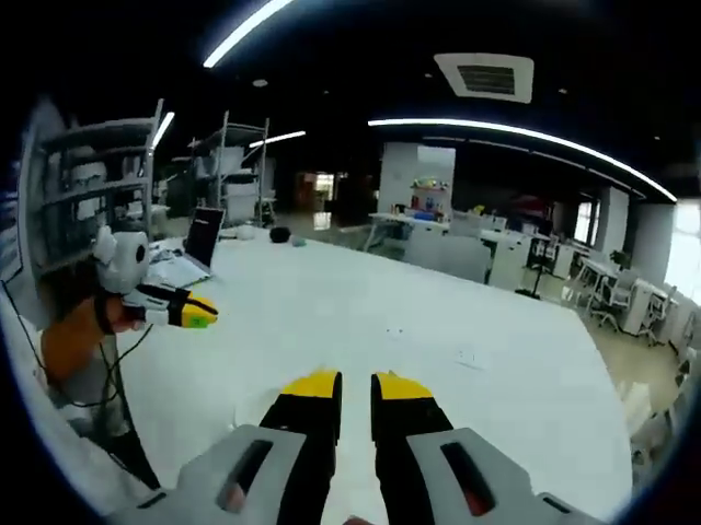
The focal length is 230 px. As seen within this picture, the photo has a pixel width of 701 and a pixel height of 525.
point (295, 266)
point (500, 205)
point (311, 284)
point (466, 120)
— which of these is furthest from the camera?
point (500, 205)

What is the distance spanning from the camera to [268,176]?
16.501 ft

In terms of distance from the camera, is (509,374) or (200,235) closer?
(509,374)

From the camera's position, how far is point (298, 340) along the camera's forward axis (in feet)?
1.636

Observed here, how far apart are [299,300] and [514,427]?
65.0cm

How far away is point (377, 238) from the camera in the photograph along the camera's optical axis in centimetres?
423.1

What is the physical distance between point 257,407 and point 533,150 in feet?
18.050

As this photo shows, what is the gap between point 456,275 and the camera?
42.74 inches

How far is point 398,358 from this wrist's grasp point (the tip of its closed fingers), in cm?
38.2

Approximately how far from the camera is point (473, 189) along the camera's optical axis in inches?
178.38

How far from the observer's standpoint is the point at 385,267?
3.497 ft

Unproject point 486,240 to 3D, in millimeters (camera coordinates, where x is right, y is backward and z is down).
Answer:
(1915, -2991, -350)

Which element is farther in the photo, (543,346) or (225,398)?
(543,346)

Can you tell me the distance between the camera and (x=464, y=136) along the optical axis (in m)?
4.097

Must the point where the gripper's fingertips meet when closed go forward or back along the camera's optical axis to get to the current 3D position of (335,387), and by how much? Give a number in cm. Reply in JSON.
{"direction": "back", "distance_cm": 3.9}

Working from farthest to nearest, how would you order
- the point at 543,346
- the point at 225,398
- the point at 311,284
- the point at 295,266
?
the point at 295,266 → the point at 311,284 → the point at 543,346 → the point at 225,398

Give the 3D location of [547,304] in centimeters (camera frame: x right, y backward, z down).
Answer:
(84.1, -74.9, 17.9)

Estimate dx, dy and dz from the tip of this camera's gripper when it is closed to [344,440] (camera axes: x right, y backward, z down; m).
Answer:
(-0.028, -0.140, 0.204)

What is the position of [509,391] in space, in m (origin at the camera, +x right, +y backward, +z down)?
(0.320, -0.347, 0.264)

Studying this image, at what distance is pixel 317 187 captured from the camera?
5.331 meters

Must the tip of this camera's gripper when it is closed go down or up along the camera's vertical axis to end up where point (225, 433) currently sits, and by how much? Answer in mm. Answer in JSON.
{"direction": "down", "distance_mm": 198}

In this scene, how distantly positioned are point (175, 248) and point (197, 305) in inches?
47.24

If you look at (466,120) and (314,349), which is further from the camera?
(466,120)

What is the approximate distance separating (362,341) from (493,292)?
66.8cm

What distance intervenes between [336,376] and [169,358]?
482 mm

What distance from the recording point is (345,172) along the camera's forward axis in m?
5.346

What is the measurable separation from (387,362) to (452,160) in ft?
13.480
